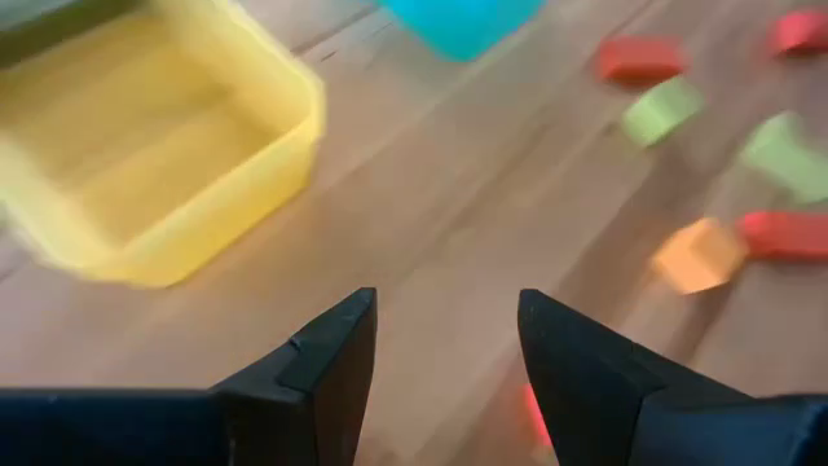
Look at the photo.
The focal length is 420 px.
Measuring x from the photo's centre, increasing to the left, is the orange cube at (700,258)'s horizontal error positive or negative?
negative
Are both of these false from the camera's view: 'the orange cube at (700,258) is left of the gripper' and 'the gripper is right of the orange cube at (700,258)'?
yes
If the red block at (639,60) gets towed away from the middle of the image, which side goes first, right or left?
right
